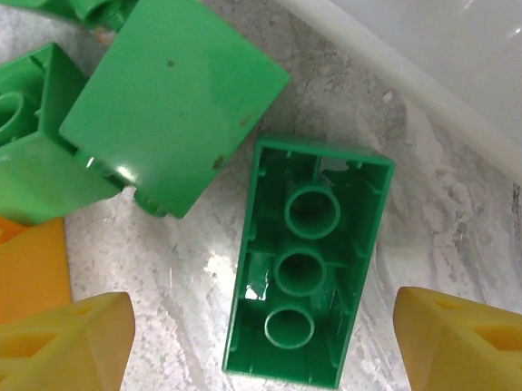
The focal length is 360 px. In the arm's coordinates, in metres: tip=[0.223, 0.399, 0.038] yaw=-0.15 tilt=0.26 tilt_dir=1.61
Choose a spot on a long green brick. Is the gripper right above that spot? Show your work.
Long green brick: pixel (300, 268)
Going straight down, the gripper lands at: (263, 307)
Gap right in the image ≈ 0.010 m
Gap up in the image ≈ 0.010 m
Image right, in the arm's axes = (cos(yaw), sin(yaw)) = (cos(-0.15), sin(-0.15)) = (0.989, -0.149)
Image up, in the arm's axes = (-sin(yaw), cos(yaw)) = (0.149, 0.989)
Move = gap right × image right + gap up × image up = 0.010 × (0.989, -0.149) + 0.010 × (0.149, 0.989) = (0.011, 0.008) m
Target = tip + move = (0.223, 0.399) + (0.011, 0.008) = (0.234, 0.407) m
Distance to move = √(0.011² + 0.008²) = 0.014 m
Lined up (within 0.02 m)? 0.014 < 0.02, so yes
